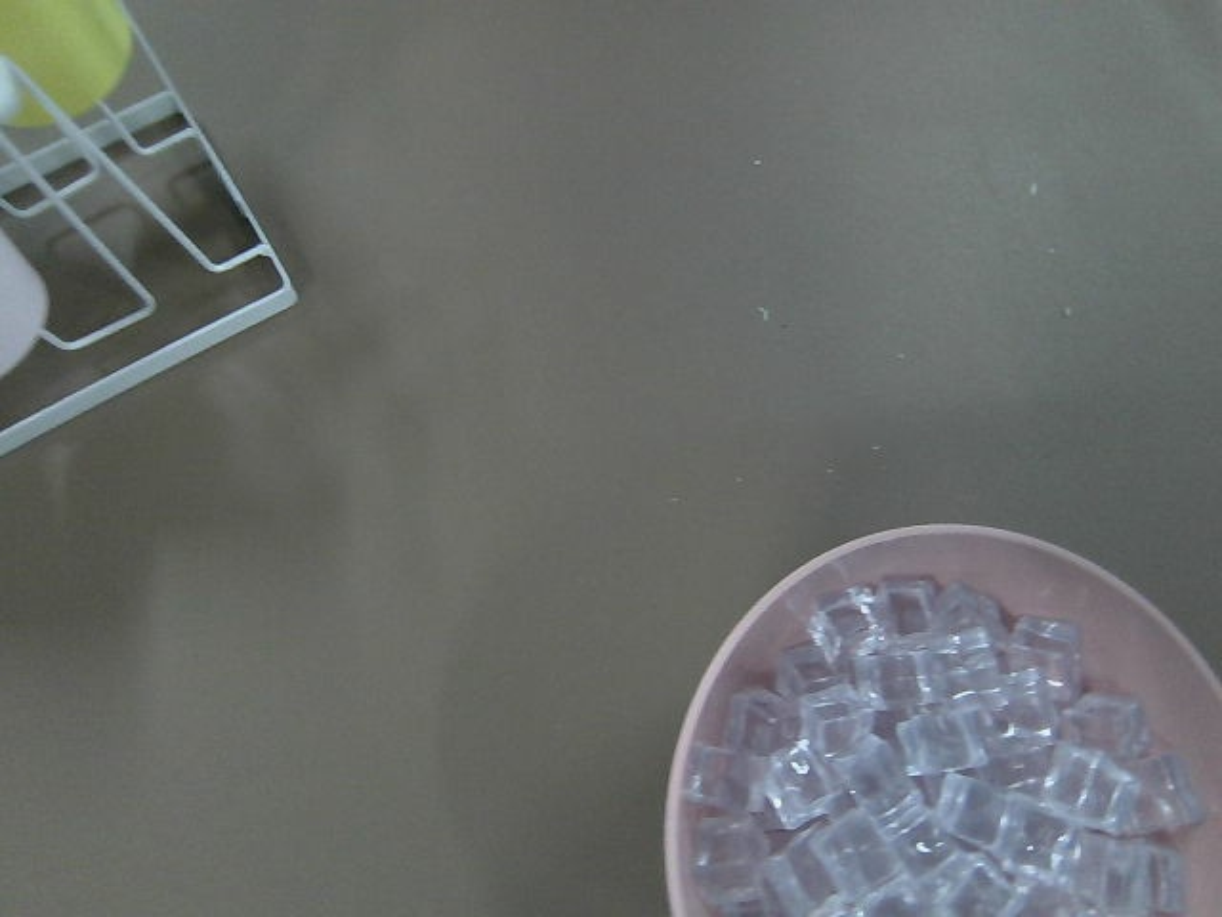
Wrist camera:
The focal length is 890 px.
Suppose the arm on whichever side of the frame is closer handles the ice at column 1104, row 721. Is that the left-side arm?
No.
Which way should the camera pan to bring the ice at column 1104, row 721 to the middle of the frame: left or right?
Right.
